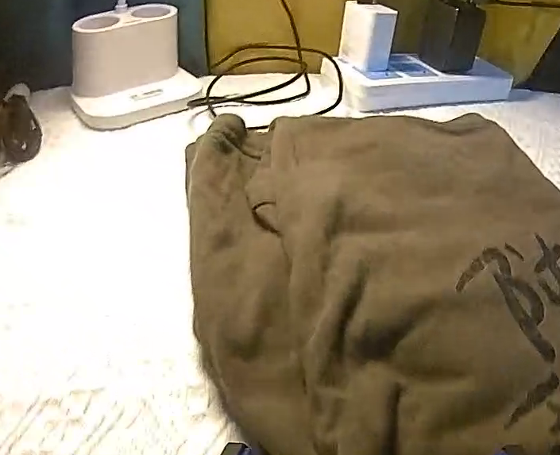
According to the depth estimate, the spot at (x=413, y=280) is 202 mm from the camera.
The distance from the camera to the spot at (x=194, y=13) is 414 mm.
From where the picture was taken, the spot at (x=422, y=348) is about 175 mm away.
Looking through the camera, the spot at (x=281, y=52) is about 457 mm away.
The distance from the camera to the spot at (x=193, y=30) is 426 mm.
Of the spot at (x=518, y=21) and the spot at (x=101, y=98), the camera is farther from the spot at (x=518, y=21).
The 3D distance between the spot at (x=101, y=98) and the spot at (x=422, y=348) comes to 328 mm.
